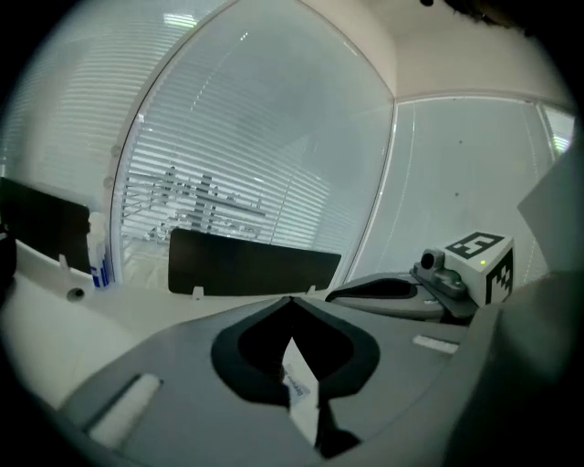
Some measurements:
Prompt: How far from the camera would you say the point at (382,221) is?
Response: about 80.2 centimeters

Prompt: Camera distance of the point at (411,228)?
Response: about 65.1 centimeters

Prompt: What's the distance from my viewpoint to the point at (177,157)?
Response: about 29.1 centimeters

Prompt: Looking at this photo, what's the depth of the point at (314,220)?
Response: about 61.2 centimeters

Prompt: Say whether the point at (324,105) is located less than 80 centimeters from the camera that shot this. Write 1 for yes and 0 for no.
Response: 1

